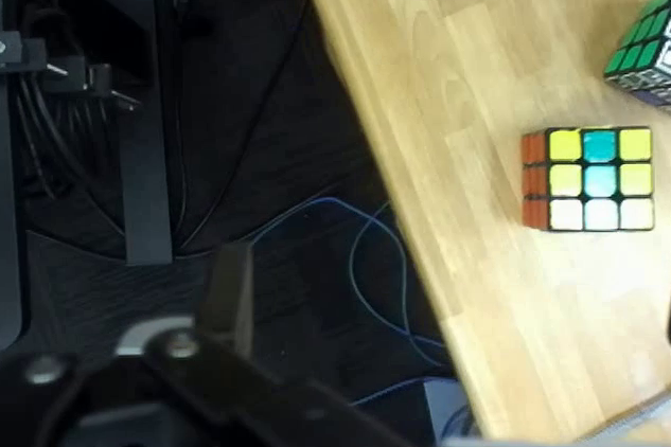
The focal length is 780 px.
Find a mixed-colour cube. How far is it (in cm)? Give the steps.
Position in the image: (588, 165)
Endpoints: (523, 180), (653, 178)
Apparent size = √((653 − 523)² + (180 − 178)²) = 130 px
Physical size ≈ 6.9 cm
Depth = focal length × physical size ÷ apparent size = 780 × 6.9 ÷ 130 = 41.4 cm
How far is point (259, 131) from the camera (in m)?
1.227
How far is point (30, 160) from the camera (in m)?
0.519
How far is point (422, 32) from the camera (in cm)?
46.6
